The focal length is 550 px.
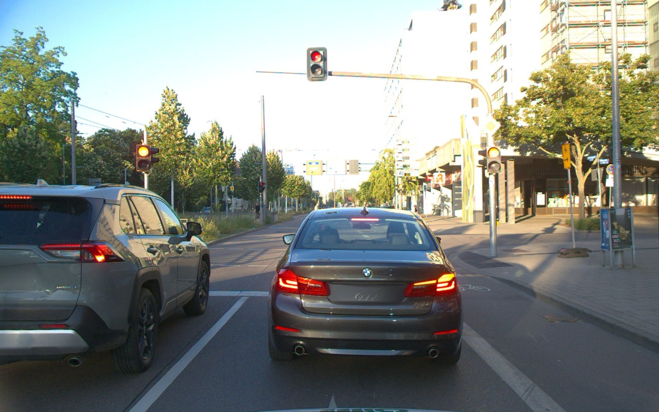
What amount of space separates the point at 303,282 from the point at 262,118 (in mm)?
41267

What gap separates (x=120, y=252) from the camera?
4612mm

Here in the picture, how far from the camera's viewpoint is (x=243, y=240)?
905 inches

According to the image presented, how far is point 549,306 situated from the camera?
28.2ft

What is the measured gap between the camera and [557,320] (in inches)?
301

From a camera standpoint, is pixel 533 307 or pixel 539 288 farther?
pixel 539 288

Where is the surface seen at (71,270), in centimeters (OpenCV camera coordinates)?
(-201, 50, 424)

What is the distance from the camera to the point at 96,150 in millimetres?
78278

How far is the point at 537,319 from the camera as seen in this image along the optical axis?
25.0 feet

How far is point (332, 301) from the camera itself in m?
4.50

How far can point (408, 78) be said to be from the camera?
1662 cm

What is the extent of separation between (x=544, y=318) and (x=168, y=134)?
20.9 m

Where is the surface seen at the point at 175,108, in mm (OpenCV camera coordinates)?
(-7509, -4253, 26196)

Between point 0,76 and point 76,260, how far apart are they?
223 ft

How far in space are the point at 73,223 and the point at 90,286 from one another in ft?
1.59

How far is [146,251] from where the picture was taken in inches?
202

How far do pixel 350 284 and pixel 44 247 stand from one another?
94.6 inches

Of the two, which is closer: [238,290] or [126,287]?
[126,287]

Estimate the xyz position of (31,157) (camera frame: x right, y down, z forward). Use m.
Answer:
(-19.30, -2.75, 35.23)

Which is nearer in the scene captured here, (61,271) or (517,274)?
(61,271)

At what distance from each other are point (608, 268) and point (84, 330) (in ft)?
35.9

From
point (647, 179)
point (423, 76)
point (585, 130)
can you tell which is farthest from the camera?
point (647, 179)

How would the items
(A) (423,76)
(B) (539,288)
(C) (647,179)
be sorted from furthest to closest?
(C) (647,179)
(A) (423,76)
(B) (539,288)
